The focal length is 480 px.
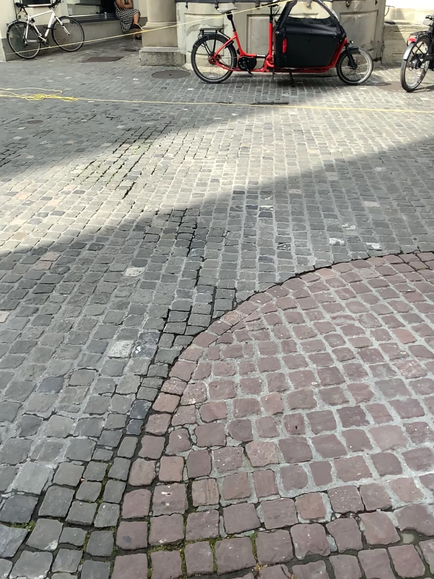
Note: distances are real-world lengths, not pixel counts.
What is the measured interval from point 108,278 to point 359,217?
1.80m

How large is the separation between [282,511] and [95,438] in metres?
0.72

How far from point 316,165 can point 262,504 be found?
3.37m

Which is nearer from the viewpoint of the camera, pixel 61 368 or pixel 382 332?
pixel 61 368

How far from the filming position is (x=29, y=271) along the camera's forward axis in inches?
111

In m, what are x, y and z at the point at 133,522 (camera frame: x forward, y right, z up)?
(1.50, -0.26, -0.75)

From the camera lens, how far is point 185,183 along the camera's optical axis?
13.0 feet

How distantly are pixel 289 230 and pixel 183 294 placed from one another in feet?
3.30

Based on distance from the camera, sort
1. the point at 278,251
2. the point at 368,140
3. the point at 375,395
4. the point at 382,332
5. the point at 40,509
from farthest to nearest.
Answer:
1. the point at 368,140
2. the point at 278,251
3. the point at 382,332
4. the point at 375,395
5. the point at 40,509

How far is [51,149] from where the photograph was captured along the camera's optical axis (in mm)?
4793

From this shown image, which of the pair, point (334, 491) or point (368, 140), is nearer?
point (334, 491)

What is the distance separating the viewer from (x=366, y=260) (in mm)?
2900

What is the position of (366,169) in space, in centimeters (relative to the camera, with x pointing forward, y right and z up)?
(421, 132, 99)

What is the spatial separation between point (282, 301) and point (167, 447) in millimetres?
1065

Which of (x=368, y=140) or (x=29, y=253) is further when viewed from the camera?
(x=368, y=140)

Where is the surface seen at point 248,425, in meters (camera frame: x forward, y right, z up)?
(1.80, 0.12, -0.53)

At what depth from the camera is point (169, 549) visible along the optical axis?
1420mm

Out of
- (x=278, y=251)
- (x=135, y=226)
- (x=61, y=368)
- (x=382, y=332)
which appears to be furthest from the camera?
(x=135, y=226)

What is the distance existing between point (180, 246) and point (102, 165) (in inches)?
69.7

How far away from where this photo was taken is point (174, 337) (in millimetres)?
2279

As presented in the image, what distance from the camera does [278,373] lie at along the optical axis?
2.04 m

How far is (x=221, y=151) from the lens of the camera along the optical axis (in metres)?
4.64

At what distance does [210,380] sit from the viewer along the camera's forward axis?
202 centimetres
